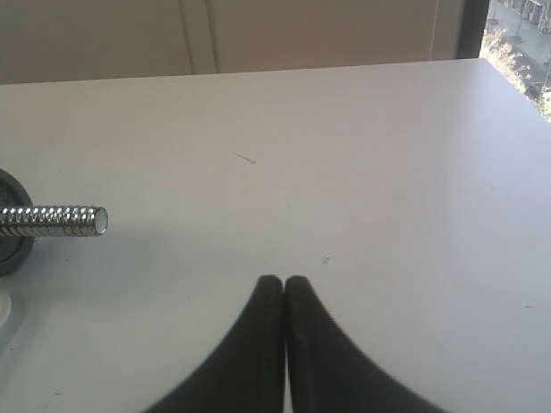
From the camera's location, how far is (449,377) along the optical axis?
26.2 centimetres

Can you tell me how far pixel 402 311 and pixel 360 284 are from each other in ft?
0.12

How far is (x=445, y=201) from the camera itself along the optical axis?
15.65 inches

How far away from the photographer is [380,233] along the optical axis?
36.7cm

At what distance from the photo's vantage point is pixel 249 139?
0.52 metres

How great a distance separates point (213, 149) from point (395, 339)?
0.997 ft

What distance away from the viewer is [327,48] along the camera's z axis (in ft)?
3.40

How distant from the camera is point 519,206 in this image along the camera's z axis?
38.4cm

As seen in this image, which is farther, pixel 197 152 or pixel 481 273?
pixel 197 152

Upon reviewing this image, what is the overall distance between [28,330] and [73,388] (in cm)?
6.7

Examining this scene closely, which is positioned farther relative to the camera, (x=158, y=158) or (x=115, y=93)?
(x=115, y=93)

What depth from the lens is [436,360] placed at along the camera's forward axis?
0.27m

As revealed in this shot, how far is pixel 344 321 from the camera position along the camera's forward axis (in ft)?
0.98

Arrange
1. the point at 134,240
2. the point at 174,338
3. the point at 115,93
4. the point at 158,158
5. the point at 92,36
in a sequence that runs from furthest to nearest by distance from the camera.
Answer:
1. the point at 92,36
2. the point at 115,93
3. the point at 158,158
4. the point at 134,240
5. the point at 174,338

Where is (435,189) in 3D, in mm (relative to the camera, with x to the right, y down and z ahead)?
(149, -16, 412)

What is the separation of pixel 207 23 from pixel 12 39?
51.2 centimetres

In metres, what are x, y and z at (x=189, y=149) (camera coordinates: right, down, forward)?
(-0.100, -0.066, 0.508)

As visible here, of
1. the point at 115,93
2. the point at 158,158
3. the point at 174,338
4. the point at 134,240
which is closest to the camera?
the point at 174,338

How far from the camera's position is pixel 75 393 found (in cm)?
27.0

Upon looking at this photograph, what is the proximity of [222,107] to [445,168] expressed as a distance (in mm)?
304

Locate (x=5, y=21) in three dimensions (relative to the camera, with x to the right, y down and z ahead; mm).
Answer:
(-671, -463, 1096)

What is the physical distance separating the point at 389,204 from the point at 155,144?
0.28m

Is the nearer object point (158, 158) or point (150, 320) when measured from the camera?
point (150, 320)
